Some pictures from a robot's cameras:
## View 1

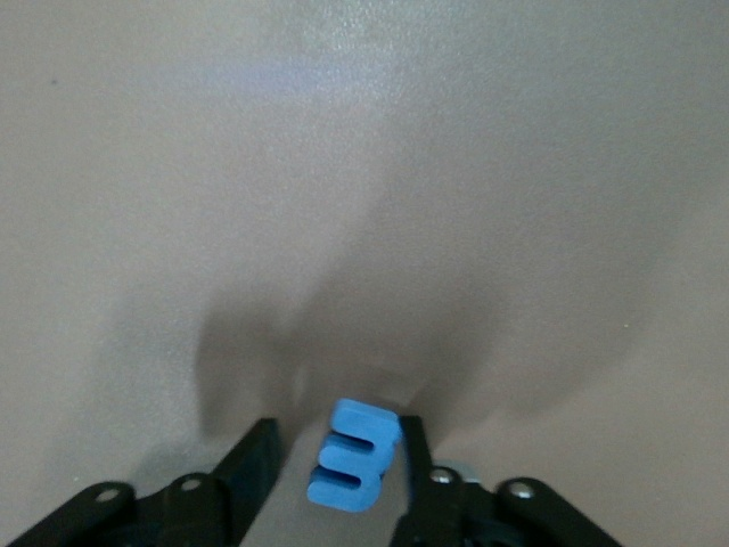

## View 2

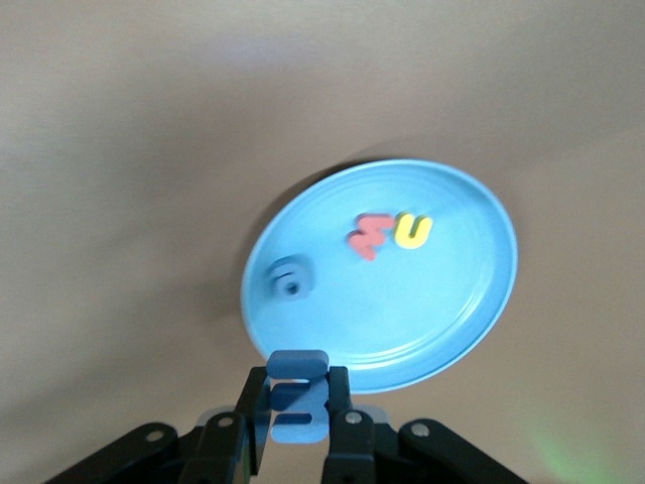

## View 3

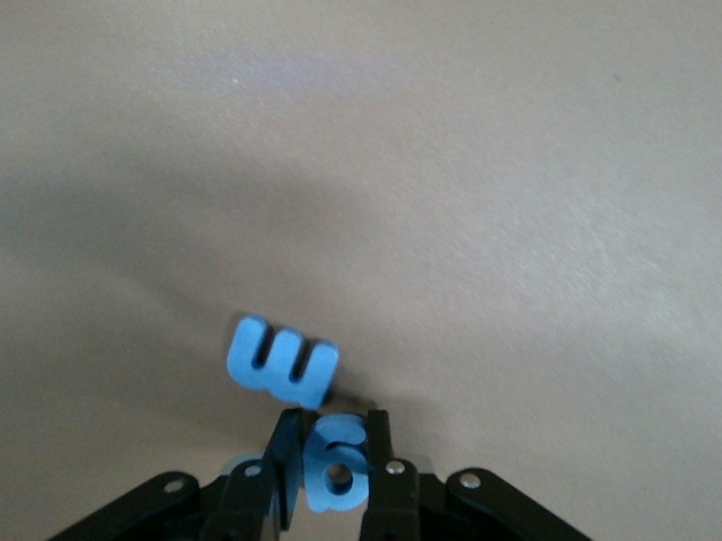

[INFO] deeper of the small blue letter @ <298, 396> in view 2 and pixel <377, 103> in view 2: pixel <377, 103> in view 2
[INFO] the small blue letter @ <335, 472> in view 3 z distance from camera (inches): 6
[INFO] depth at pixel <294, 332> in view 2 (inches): 12
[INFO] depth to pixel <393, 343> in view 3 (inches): 6
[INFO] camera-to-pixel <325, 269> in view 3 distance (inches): 6
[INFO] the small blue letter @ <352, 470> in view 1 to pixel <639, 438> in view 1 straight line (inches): 4
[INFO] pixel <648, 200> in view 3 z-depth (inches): 6
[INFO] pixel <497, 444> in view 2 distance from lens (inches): 17
